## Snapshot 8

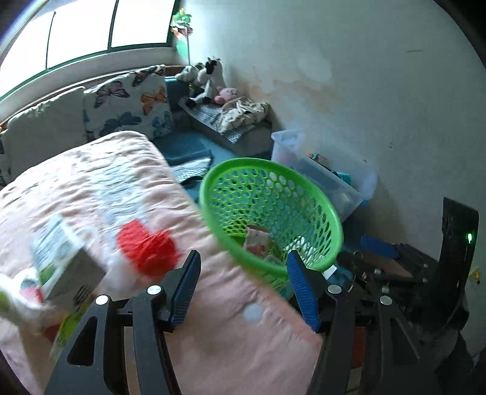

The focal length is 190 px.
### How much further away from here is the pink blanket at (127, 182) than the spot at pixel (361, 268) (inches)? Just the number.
6.1

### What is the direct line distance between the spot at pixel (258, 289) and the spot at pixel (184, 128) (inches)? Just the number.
48.6

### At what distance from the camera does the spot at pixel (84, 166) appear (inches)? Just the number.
11.8

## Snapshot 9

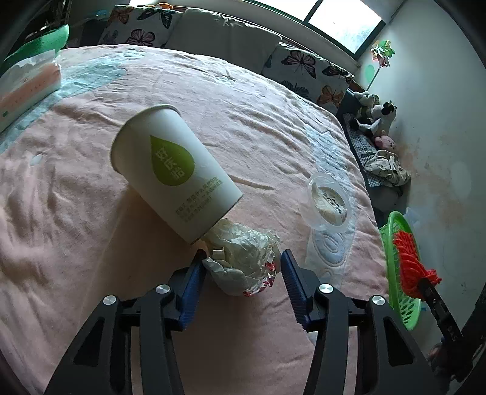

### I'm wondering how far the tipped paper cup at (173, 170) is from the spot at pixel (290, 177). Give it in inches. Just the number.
6.5

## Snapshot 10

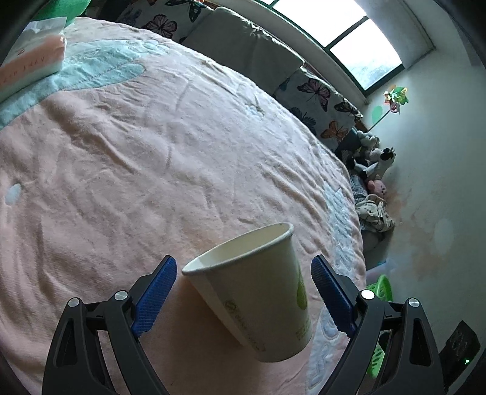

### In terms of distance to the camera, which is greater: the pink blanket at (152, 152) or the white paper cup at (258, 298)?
pink blanket

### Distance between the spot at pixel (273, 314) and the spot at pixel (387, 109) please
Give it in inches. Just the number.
67.6

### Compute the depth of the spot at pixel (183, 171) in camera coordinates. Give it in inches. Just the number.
6.4

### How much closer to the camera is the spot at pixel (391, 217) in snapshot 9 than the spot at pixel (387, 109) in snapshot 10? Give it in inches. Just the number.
29.2

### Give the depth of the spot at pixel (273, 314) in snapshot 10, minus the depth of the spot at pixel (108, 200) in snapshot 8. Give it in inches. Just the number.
-6.8

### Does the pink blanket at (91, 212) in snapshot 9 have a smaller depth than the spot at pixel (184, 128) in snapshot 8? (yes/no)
yes

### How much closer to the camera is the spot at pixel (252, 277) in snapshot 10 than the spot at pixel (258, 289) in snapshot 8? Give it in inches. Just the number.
5.0

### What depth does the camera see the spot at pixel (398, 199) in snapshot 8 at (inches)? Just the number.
25.5

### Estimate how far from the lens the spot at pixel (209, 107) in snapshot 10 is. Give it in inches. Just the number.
9.1

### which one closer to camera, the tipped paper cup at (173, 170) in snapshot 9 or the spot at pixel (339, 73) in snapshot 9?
tipped paper cup at (173, 170) in snapshot 9

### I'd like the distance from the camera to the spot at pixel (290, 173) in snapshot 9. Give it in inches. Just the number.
9.2

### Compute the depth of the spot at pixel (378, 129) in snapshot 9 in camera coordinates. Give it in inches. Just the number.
35.7

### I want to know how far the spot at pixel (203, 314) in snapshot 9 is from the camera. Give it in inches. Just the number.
4.7

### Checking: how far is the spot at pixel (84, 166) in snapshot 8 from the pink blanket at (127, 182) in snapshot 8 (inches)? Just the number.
5.8

